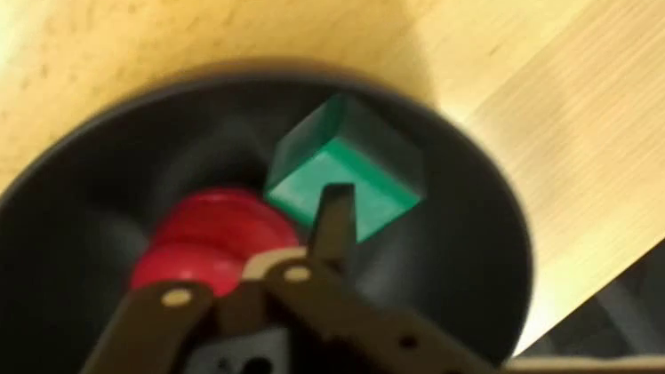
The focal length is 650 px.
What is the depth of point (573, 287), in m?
0.314
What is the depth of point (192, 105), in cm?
21.4
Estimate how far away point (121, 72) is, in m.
0.213
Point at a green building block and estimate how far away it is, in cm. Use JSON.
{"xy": [324, 169], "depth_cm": 19.9}
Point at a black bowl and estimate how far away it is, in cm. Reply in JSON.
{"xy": [470, 230], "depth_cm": 23.0}
